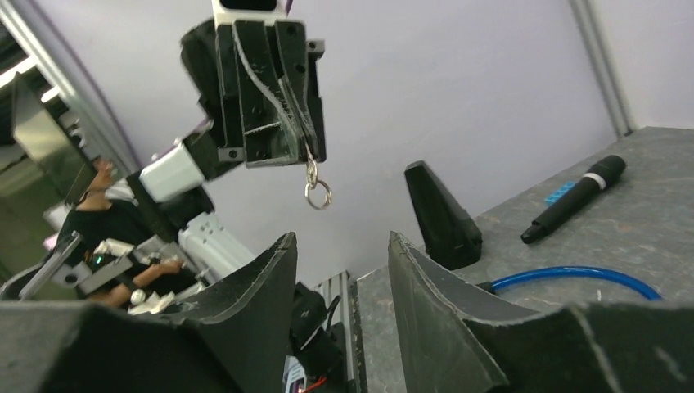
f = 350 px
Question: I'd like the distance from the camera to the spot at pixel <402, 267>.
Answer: About 105 millimeters.

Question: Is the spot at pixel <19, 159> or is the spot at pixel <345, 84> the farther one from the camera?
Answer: The spot at pixel <19, 159>.

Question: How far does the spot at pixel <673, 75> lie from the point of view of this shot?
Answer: About 638 millimeters.

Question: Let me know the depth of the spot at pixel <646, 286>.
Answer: About 404 millimeters.

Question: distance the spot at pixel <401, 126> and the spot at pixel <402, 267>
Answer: About 718 millimeters.

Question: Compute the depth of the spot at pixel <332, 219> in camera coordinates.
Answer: About 843 millimeters.

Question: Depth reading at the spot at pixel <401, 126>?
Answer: About 792 millimeters.

